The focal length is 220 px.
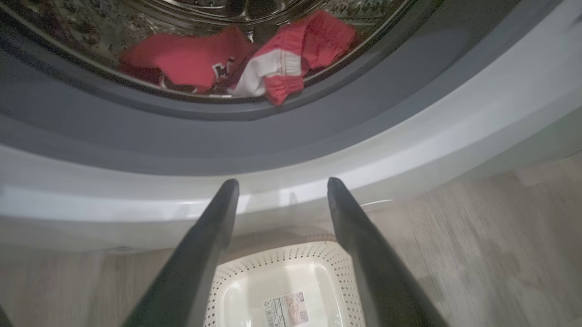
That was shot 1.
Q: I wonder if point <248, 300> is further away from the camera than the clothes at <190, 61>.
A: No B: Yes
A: B
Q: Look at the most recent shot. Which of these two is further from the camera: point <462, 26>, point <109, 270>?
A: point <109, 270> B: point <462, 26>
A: A
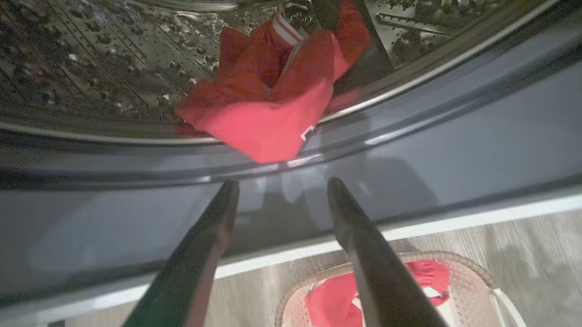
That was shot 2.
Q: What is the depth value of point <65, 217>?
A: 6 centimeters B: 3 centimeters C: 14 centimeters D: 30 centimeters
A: C
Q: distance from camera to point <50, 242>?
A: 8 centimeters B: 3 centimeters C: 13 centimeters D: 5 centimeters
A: C
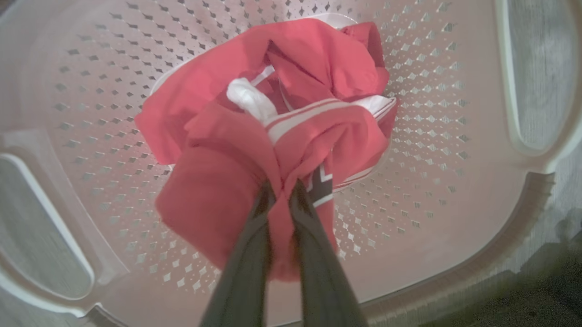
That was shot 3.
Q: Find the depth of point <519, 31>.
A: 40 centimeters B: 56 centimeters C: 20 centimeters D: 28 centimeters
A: D
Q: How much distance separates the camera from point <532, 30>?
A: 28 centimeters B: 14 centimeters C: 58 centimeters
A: A
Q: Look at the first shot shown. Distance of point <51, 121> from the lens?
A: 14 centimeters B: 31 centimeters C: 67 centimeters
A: A
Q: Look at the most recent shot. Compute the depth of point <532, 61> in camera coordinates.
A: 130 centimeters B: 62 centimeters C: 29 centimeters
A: C
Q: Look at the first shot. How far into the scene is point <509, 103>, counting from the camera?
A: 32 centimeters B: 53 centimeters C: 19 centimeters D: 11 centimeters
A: C
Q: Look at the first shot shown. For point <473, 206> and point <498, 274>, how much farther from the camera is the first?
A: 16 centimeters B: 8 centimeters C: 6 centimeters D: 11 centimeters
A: B
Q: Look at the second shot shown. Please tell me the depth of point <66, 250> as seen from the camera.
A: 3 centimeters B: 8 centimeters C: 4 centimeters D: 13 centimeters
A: D
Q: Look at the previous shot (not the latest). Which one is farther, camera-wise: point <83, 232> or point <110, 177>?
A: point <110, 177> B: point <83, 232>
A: A
